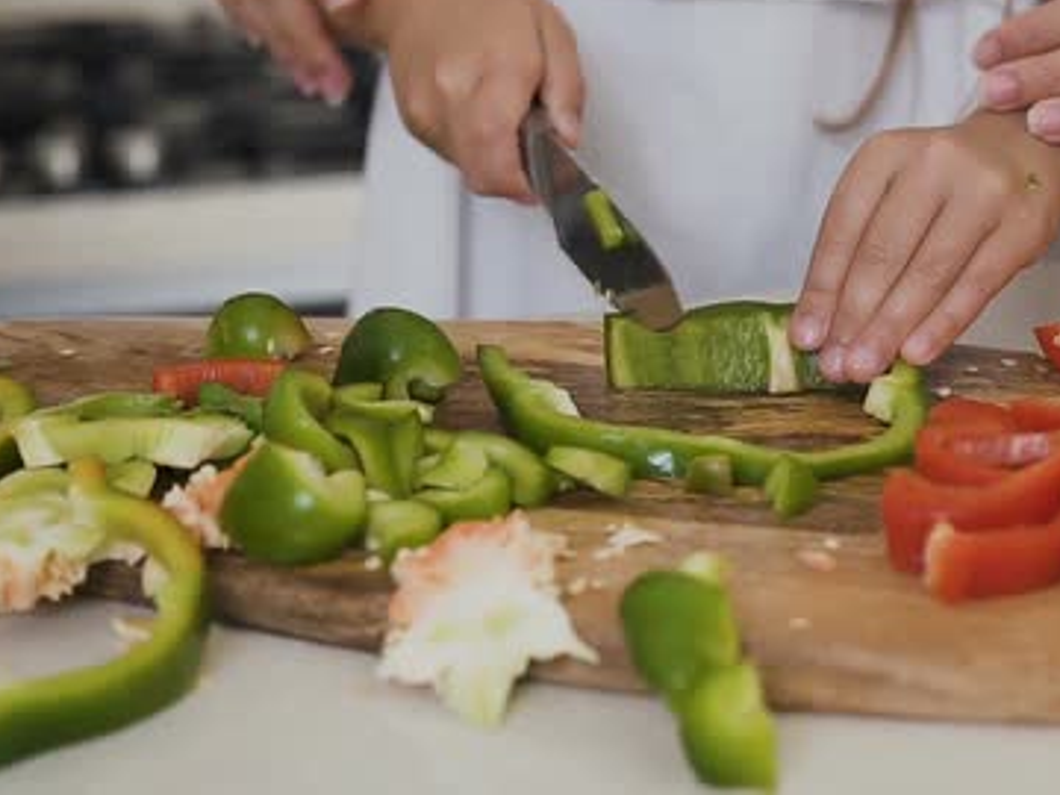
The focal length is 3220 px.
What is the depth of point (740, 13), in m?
1.402
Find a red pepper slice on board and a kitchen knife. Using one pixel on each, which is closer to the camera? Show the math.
Red pepper slice on board: pixel (976, 502), depth ≈ 96.3 cm
Kitchen knife: pixel (596, 231), depth ≈ 113.8 cm
Depths: 96.3 < 113.8
Answer: red pepper slice on board
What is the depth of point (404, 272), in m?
1.458
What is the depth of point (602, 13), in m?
1.413
